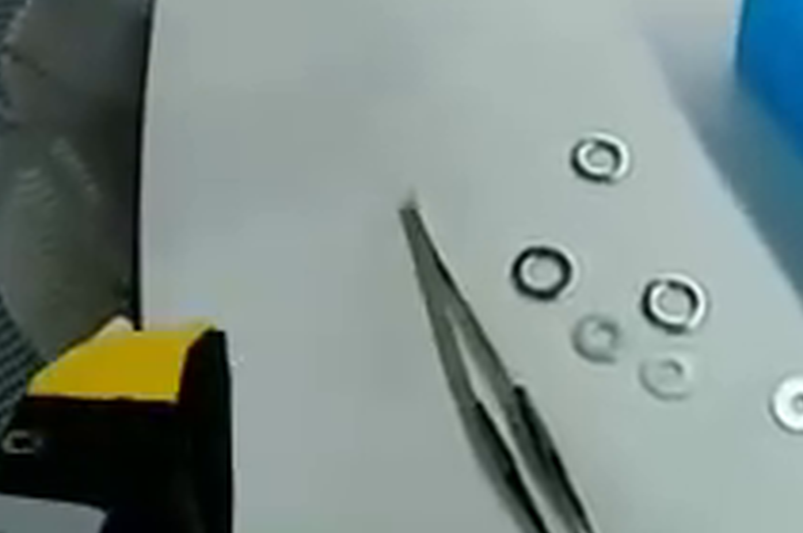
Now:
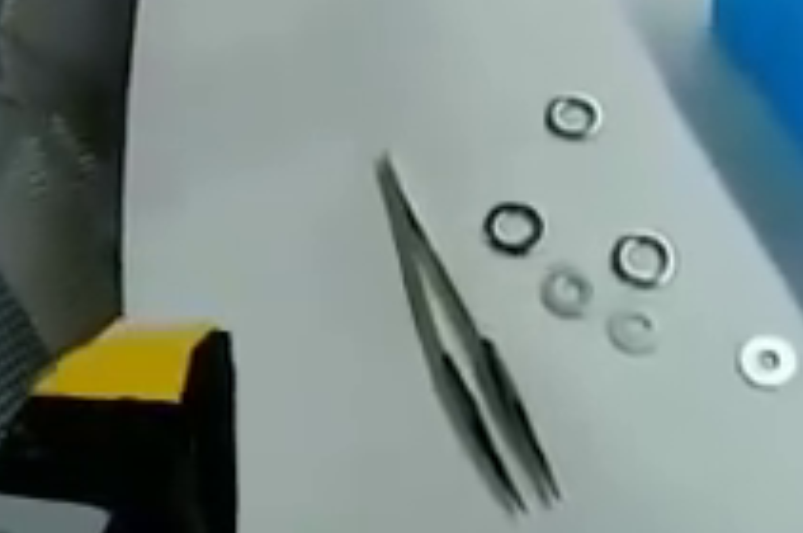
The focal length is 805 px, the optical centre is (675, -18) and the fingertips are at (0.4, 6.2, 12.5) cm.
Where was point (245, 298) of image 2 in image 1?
[263, 337]
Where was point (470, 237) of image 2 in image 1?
[498, 283]
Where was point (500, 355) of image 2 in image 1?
[532, 403]
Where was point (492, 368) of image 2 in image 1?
[525, 416]
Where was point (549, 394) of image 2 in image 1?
[583, 440]
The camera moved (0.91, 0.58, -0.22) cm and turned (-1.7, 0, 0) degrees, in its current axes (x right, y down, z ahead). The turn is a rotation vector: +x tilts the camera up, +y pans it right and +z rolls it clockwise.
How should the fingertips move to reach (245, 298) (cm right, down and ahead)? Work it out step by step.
Same point in image 1: (263, 337)
Lens distortion: too large to triangulate
Depth by eye: about 19.9 cm
Right of the camera: about -12.6 cm
Down from the camera: about 9.3 cm
From the fingertips = (right, down, depth) - fingertips = (-12.6, 9.3, 19.9) - (0.4, 6.2, 12.5) = (-13.0, 3.1, 7.4) cm
If I closed now, would that point be between the fingertips? no
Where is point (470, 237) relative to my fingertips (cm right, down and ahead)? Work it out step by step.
Same point in image 1: (498, 283)
Lens distortion: significant, but it mostly cancels in the depth
Corrected for the turn = (498, 283) rotated by (1.7, 0, 0) degrees = (500, 256)
Parallax in x = 500 - 470 = 30 px
Pixels from centre = 500 - 675 = -175 px
Depth = (focal length * move right - pixels from centre * move ahead) / parallax = (805 * 0.91 - (-175) * (-0.22)) / 30 = (732.55 - 38.5) / 30 = 694.05 / 30 = 23.1 cm
Right of the camera: about -6.3 cm
Down from the camera: about 7.8 cm
From the fingertips = (right, down, depth) - fingertips = (-6.3, 7.8, 23.1) - (0.4, 6.2, 12.5) = (-6.7, 1.6, 10.6) cm
If I closed now, would that point be between the fingertips? no
